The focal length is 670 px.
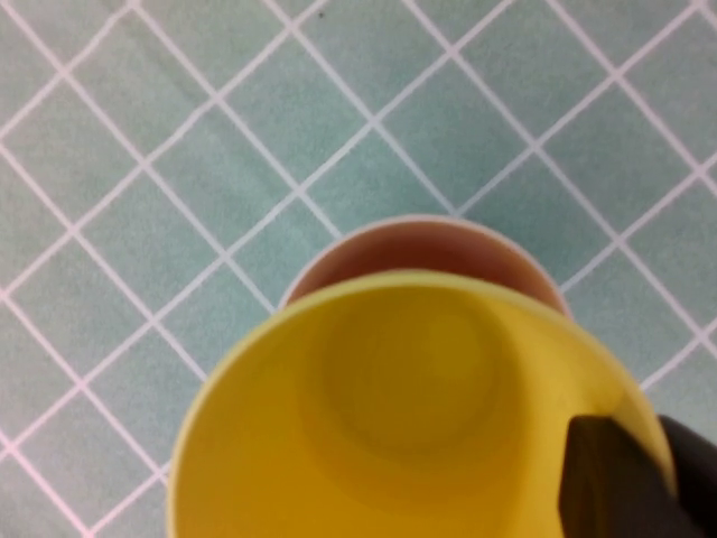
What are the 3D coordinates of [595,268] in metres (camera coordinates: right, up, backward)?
(0.097, 0.003, -0.270)

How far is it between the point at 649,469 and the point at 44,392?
25.4 centimetres

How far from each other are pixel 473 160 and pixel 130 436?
7.08 inches

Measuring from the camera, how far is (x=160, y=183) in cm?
27.6

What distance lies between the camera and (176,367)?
0.916 feet

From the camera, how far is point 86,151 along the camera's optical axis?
279mm

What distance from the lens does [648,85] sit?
26.6cm

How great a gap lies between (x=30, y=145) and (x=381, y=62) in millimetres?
147

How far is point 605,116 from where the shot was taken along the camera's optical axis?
26.8 centimetres

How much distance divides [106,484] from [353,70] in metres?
0.198

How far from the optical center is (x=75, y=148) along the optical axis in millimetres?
279

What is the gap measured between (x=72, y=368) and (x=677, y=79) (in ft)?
0.880

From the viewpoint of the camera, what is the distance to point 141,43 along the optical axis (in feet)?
0.902

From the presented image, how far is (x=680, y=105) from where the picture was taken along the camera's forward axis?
0.874ft

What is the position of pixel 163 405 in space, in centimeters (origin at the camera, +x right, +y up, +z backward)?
(-7.7, -5.3, -28.0)

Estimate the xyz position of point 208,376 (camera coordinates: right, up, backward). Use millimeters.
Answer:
(-58, -41, -280)

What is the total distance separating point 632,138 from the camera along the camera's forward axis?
26.7 centimetres

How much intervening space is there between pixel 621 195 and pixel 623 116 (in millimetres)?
31
